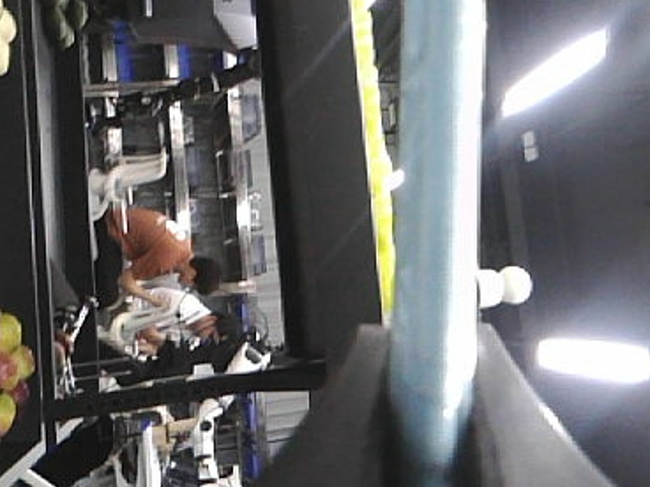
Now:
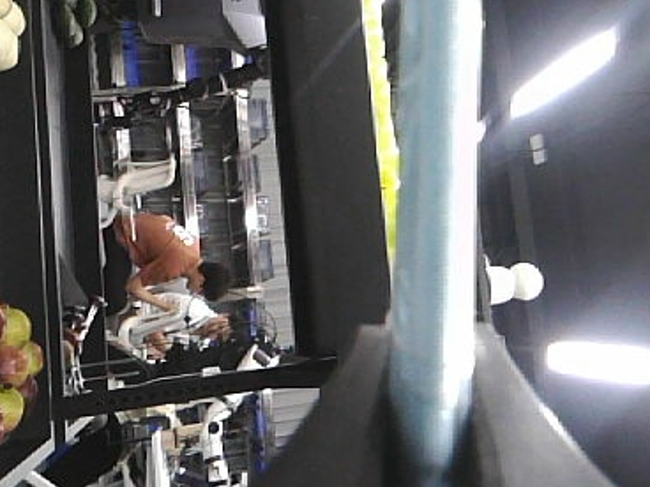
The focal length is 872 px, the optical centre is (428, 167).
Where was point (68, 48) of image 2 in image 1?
[58, 50]
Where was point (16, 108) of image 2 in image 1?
[7, 113]
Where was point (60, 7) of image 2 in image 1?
[51, 10]
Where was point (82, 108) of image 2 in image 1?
[73, 109]
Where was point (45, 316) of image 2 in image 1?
[36, 319]
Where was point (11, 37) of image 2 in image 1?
[2, 45]
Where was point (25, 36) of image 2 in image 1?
[16, 41]
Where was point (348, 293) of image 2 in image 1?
[337, 299]
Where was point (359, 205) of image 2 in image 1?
[348, 211]
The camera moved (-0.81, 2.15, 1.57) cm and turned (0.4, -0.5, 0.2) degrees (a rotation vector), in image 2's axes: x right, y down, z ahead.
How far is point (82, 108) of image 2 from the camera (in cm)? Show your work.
In image 1: (73, 109)
Lens distortion: small
Without the rotation = (73, 109) rotated by (-0.4, 0.5, -0.2) degrees = (82, 117)
Disparity in y = 117 - 108 = 9 px, too small to triangulate
Depth ≈ 237.1 cm
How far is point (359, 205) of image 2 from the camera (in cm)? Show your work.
In image 1: (348, 211)
Lens distortion: small
Without the rotation = (348, 211) rotated by (-0.4, 0.5, -0.2) degrees = (356, 217)
Disparity in y = 217 - 205 = 12 px
Pixels from centre = 217 - 167 = 50 px
Depth = (focal length · move down - pixels from centre · move ahead) / disparity = (872 · 2.15 - 50 · 1.57) / 12 = (1874.8 - 78.5) / 12 = 1796.3 / 12 = 149.7 cm
